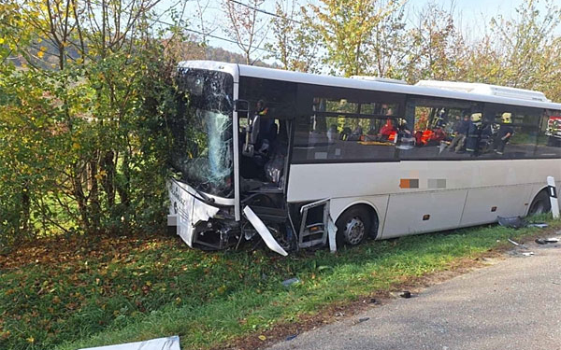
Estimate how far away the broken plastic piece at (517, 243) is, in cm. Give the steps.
Edges: (507, 239), (527, 248)
Actual size ≈ 36.7 cm
Size in pixels = √((527 − 507)² + (248 − 239)²) = 22 px
Focal length ≈ 400 px
Distance = focal length × actual size ÷ size in pixels = 400 × 36.7 ÷ 22 = 667.3 cm
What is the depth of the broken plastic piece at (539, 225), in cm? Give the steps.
Edges: (527, 225), (548, 225)
Actual size ≈ 41.1 cm
Size in pixels = 548 − 527 = 21 px
Distance = focal length × actual size ÷ size in pixels = 400 × 41.1 ÷ 21 = 782.9 cm
